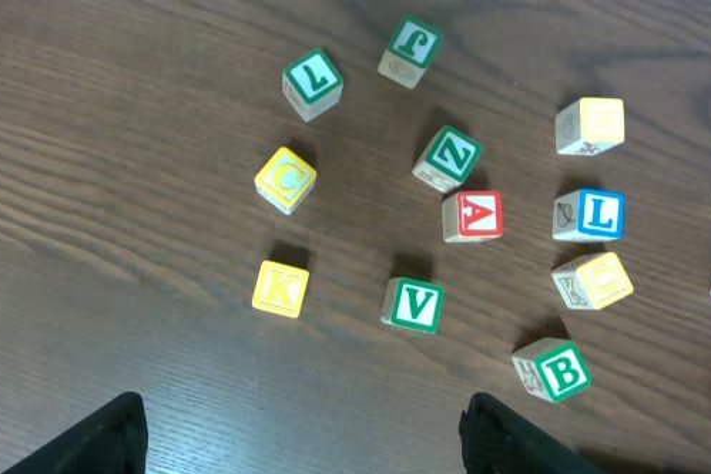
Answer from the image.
**how wide is the yellow-faced cube at (287, 178), more than 2 centimeters?
[A] No [B] Yes**
[B] Yes

**At what distance from the camera does the yellow cube at (593, 283) appear?
[A] 15 centimeters [B] 30 centimeters [C] 8 centimeters**
[B] 30 centimeters

